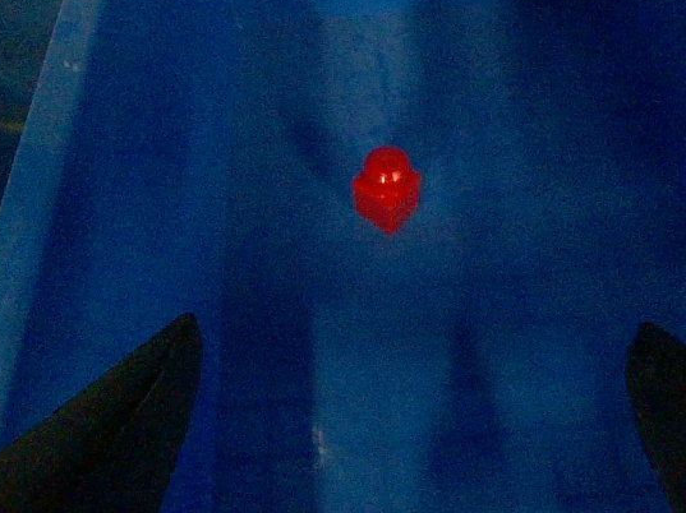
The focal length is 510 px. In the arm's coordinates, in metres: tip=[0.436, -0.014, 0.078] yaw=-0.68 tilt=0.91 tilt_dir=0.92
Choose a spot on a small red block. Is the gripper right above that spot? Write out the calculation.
Small red block: pixel (386, 189)
Where the gripper would land: (399, 388)
Gap right in the image ≈ -0.008 m
Gap up in the image ≈ 0.110 m
Image right, in the arm's axes = (cos(yaw), sin(yaw)) = (cos(-0.68), sin(-0.68)) = (0.778, -0.629)
Image up, in the arm's axes = (-sin(yaw), cos(yaw)) = (0.629, 0.778)
Move = gap right * image right + gap up * image up = -0.008 * (0.778, -0.629) + 0.110 * (0.629, 0.778) = (0.063, 0.091) m
Target = tip + move = (0.436, -0.014) + (0.063, 0.091) = (0.499, 0.077) m
Length of the move = sqrt(0.063^2 + 0.091^2) = 0.111 m
Lined up (within 0.02 m)? 0.111 >= 0.02, so no
